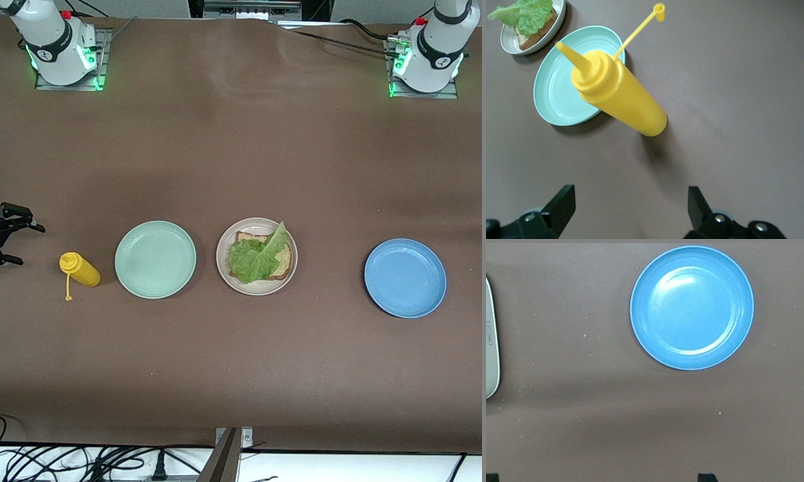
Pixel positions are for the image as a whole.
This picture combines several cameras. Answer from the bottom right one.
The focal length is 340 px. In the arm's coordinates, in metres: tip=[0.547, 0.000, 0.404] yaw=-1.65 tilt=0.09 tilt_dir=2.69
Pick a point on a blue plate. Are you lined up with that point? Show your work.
Blue plate: at (692, 306)
Going straight down, the gripper lands at: (622, 348)
Error right in the image: about 0.117 m
Error up in the image: about 0.069 m
Image right, in the arm's axes = (cos(yaw), sin(yaw)) = (cos(-1.65), sin(-1.65)) = (-0.079, -0.997)
Image up, in the arm's axes = (-sin(yaw), cos(yaw)) = (0.997, -0.079)
Move = error right * image right + error up * image up = 0.117 * (-0.079, -0.997) + 0.069 * (0.997, -0.079) = (0.060, -0.122) m
Target = tip + move = (0.547, 0.000) + (0.060, -0.122) = (0.607, -0.122) m
Length of the move = sqrt(0.060^2 + (-0.122)^2) = 0.136 m
Lined up (within 0.02 m)? 0.136 >= 0.02, so no
